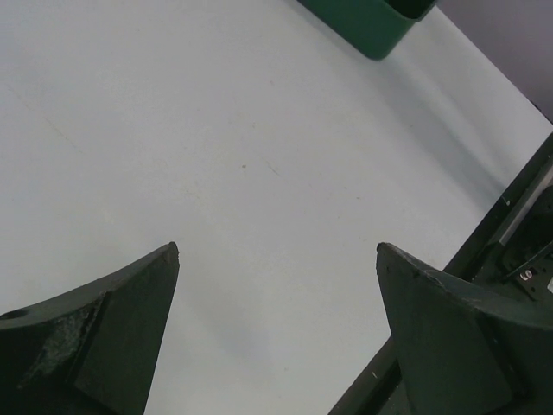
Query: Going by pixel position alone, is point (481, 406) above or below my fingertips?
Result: below
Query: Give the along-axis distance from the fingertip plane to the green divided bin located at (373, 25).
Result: 0.412 m
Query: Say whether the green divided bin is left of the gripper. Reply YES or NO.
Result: NO
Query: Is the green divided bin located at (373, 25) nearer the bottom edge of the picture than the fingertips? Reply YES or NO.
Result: NO
